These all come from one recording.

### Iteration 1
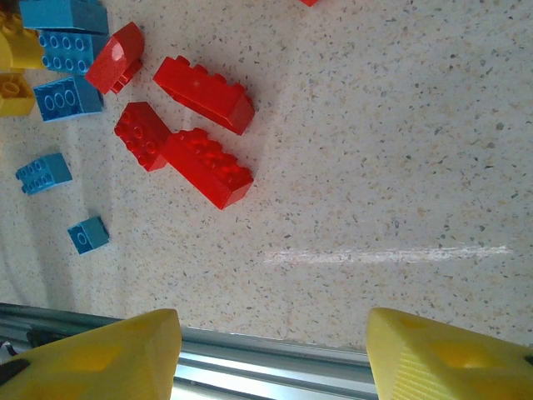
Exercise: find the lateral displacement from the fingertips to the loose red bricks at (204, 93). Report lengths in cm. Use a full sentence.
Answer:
With respect to the gripper tips, the lateral displacement of the loose red bricks at (204, 93) is 4.2 cm left.

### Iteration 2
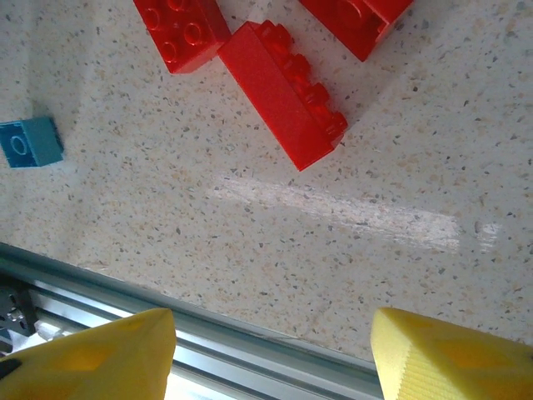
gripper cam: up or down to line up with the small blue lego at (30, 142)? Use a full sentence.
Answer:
To point right at the small blue lego at (30, 142), the image-frame shift for the gripper is up.

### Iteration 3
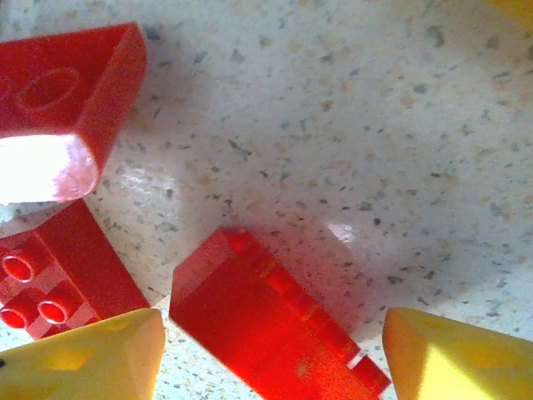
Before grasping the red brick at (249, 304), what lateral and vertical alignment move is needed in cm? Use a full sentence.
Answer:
For a straight-on approach to the red brick at (249, 304), shift the end effector 0.5 cm left and 1.6 cm up.

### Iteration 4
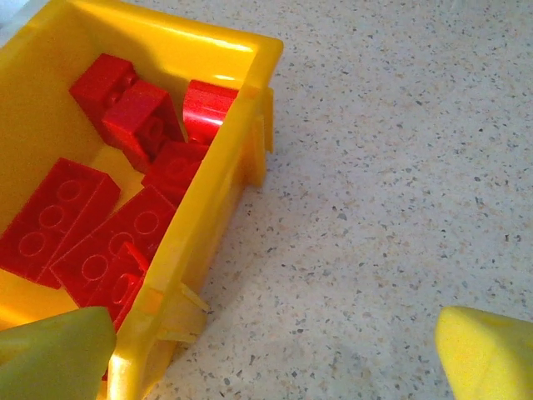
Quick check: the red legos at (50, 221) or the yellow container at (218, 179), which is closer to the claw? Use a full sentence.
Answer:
Looking at the red legos at (50, 221) and the yellow container at (218, 179), the one closer to the robot's fingers is the yellow container.
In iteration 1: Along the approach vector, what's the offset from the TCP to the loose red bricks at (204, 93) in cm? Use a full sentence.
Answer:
Looking down the gripper's axis, the fingertips are behind the loose red bricks at (204, 93) by 14.8 cm.
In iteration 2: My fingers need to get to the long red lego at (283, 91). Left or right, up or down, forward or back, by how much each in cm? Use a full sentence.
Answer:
Using the gripper's own axes, the move from the fingertips to the long red lego at (283, 91) is 0.5 cm right, 5.4 cm up and 7.4 cm forward.
